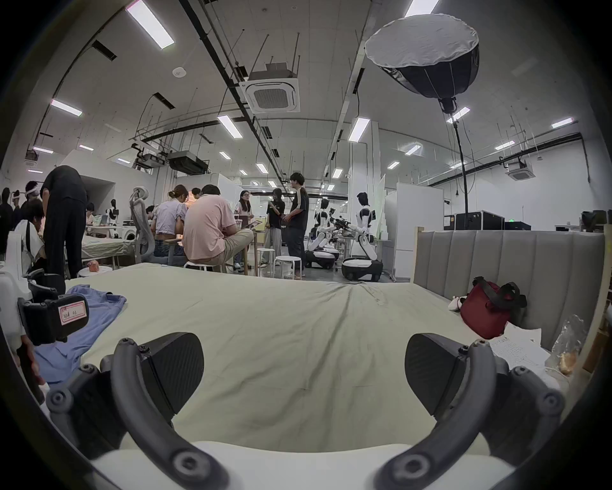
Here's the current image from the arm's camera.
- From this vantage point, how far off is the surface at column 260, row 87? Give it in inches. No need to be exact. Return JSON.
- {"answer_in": 89}
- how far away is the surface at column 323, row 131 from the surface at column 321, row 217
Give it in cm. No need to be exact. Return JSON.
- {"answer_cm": 416}
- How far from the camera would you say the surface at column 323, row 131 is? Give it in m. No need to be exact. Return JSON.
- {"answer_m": 5.87}
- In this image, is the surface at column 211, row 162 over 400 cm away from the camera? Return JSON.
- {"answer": true}
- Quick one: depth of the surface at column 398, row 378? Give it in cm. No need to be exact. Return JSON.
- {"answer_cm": 27}
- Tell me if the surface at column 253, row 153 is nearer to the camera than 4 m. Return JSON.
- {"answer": false}
